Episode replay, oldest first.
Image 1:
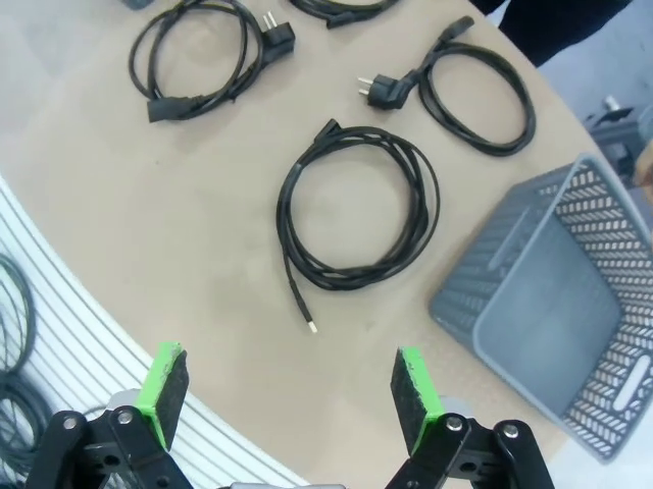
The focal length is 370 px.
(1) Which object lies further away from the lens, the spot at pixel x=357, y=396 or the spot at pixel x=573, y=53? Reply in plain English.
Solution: It's the spot at pixel x=573, y=53.
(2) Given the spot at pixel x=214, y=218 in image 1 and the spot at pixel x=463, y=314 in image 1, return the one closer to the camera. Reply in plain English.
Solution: Closer: the spot at pixel x=463, y=314 in image 1
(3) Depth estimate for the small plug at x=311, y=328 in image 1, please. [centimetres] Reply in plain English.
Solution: Around 36.9 centimetres.
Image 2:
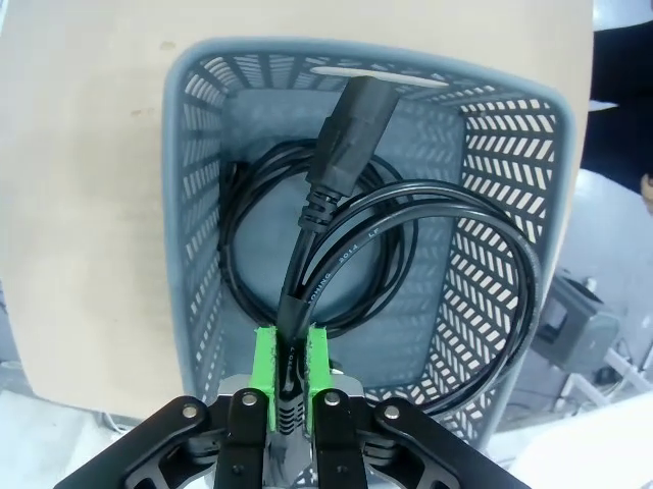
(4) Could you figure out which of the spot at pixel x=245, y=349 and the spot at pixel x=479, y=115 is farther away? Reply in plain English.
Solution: It would be the spot at pixel x=245, y=349.
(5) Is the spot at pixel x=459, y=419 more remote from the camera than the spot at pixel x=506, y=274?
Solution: Yes.
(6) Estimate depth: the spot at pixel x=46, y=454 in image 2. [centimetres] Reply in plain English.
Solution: That's 104.1 centimetres.
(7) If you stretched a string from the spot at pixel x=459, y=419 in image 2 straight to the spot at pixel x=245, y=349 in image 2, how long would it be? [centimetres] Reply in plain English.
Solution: Estimated: 21.0 centimetres.
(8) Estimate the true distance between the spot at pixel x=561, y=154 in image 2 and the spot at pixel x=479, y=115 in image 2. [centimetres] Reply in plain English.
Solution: Close to 9.3 centimetres.
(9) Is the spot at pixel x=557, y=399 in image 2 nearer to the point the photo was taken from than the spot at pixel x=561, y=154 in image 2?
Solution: No.
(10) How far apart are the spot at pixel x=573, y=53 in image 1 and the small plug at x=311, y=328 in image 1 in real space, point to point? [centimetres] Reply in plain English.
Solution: I'd say 183.4 centimetres.
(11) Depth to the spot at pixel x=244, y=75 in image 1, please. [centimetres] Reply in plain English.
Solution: Estimated at 36.5 centimetres.
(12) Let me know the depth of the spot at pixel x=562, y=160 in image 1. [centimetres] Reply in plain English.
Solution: Close to 41.4 centimetres.
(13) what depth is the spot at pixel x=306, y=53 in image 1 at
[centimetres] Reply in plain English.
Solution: About 38.3 centimetres.
